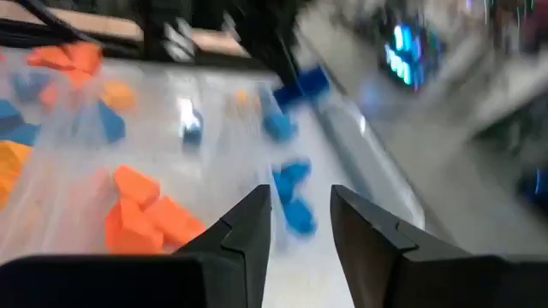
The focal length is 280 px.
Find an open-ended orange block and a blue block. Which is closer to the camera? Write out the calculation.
Open-ended orange block: pixel (134, 238), depth ≈ 33.4 cm
Blue block: pixel (113, 122), depth ≈ 47.3 cm
Depths: 33.4 < 47.3
Closer to the camera: open-ended orange block
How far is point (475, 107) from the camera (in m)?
3.137
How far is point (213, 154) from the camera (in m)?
0.515
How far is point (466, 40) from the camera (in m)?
3.144
